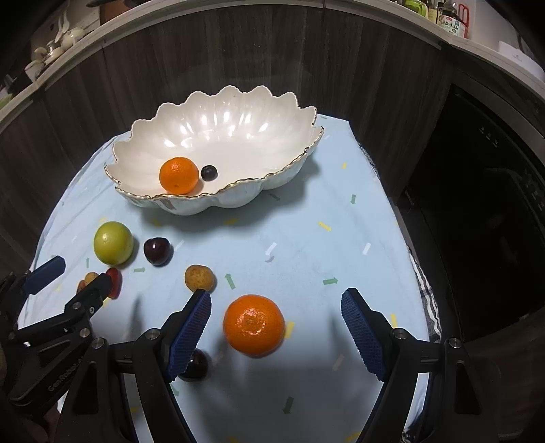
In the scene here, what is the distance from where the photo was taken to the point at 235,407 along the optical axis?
120 mm

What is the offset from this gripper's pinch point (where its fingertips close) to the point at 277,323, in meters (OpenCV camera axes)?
(0.000, 0.025, 0.008)

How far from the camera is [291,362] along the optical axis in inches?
5.66

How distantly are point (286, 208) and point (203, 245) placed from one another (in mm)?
99

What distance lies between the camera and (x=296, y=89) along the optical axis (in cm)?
46.2

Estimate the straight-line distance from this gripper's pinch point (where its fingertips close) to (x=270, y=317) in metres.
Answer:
0.023

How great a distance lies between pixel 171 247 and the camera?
204 millimetres

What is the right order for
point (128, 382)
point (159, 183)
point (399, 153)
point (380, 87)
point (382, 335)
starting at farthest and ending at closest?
point (399, 153), point (380, 87), point (159, 183), point (128, 382), point (382, 335)

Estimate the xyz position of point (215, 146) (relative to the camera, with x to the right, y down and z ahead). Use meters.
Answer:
(-0.097, -0.141, 0.305)

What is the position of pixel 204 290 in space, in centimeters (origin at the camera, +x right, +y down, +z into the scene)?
(-3.9, 3.0, 10.8)

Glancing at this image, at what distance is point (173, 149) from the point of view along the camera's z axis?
0.297 meters

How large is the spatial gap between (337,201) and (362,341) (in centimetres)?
18.3

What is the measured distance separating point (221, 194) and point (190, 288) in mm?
85

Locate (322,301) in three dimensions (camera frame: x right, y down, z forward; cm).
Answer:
(4.1, 5.8, 17.3)

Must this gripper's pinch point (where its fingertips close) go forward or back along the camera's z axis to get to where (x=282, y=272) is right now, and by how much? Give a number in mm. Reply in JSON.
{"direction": "forward", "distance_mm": 61}

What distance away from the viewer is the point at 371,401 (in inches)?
4.67

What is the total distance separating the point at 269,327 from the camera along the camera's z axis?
13.3cm

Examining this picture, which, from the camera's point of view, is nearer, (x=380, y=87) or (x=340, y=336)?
(x=340, y=336)

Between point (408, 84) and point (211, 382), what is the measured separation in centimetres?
75.5

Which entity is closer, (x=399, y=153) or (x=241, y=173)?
(x=241, y=173)

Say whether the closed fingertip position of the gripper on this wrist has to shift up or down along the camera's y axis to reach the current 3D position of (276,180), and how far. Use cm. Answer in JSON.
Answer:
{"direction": "up", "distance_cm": 8.9}

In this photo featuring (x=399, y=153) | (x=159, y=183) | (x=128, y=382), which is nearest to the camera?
(x=128, y=382)

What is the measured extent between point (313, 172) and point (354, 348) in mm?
216

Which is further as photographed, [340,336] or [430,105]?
[430,105]

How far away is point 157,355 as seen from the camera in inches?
2.41

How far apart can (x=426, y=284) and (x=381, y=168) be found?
0.629m

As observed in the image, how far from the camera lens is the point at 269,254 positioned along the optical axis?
201 mm
